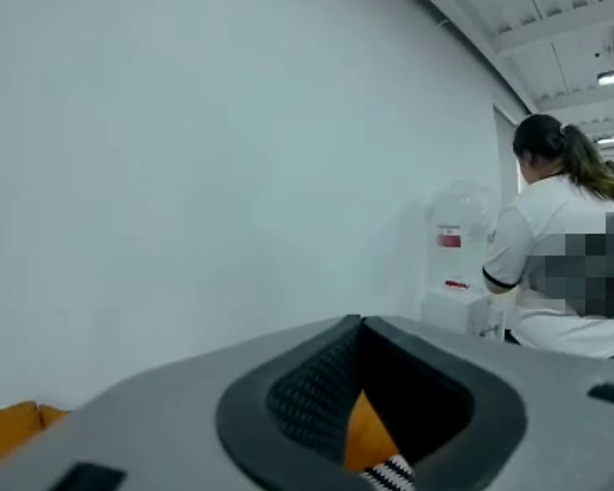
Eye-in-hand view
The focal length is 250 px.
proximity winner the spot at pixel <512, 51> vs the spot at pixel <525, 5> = The spot at pixel <525, 5>
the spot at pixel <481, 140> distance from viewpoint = 171cm
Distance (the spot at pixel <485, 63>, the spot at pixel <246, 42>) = 254cm
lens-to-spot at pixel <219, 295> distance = 84cm
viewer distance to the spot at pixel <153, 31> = 62cm
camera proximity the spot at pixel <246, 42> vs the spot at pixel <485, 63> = The spot at pixel <246, 42>
